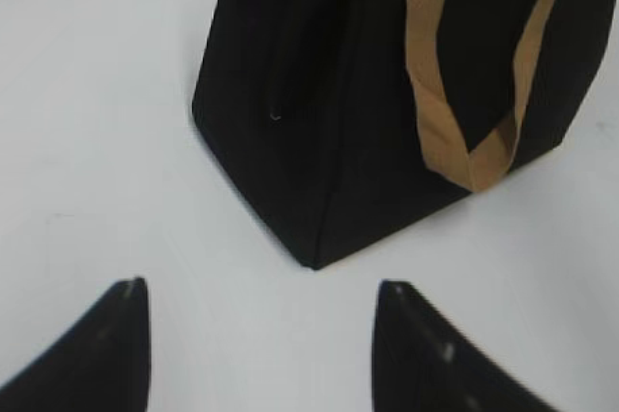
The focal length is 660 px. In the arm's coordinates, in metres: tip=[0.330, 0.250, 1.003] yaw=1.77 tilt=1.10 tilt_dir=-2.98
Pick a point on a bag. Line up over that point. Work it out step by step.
Bag: at (407, 41)
Spot straight below the gripper: below the image
Offset right in the image: about 0.076 m
Offset up in the image: about 0.190 m
Image right, in the arm's axes = (cos(yaw), sin(yaw)) = (cos(1.77), sin(1.77)) = (-0.198, 0.980)
Image up, in the arm's axes = (-sin(yaw), cos(yaw)) = (-0.980, -0.198)
Move = offset right * image right + offset up * image up = 0.076 * (-0.198, 0.980) + 0.190 * (-0.980, -0.198) = (-0.201, 0.037) m
Goal = tip + move = (0.330, 0.250) + (-0.201, 0.037) = (0.129, 0.287) m
Distance to move = sqrt((-0.201)^2 + 0.037^2) = 0.204 m
Lined up to begin with (within 0.02 m)? 0.204 >= 0.02, so no
